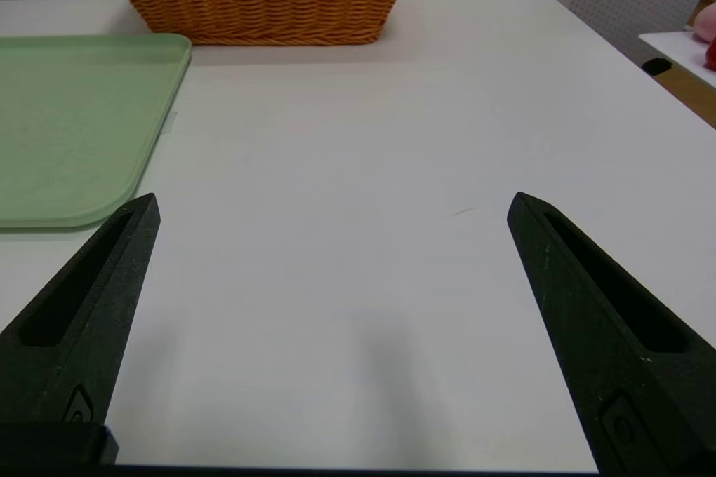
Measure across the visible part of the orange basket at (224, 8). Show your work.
Physical size ≈ 23.3 cm
Opposite edges: (135, 8), (390, 8)
Size in the image = 390 − 135 = 255 px
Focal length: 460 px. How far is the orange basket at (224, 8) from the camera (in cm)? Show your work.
Depth = focal length × physical size ÷ size in the image = 460 × 23.3 ÷ 255 = 42.0 cm
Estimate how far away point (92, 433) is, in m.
0.06
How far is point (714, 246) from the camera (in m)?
0.24
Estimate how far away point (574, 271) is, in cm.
9.6
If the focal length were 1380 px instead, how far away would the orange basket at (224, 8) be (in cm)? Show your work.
Depth = focal length × physical size ÷ size in the image = 1380 × 23.3 ÷ 255 = 126.1 cm
